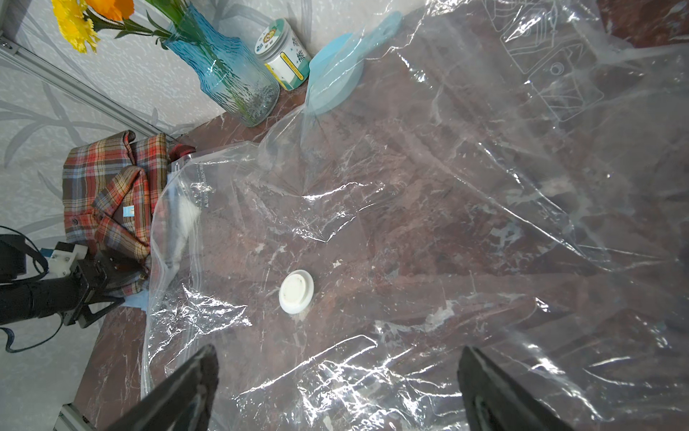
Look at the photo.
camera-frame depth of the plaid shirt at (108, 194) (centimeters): 52
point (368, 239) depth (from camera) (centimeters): 31
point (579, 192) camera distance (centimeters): 21
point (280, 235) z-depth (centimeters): 39
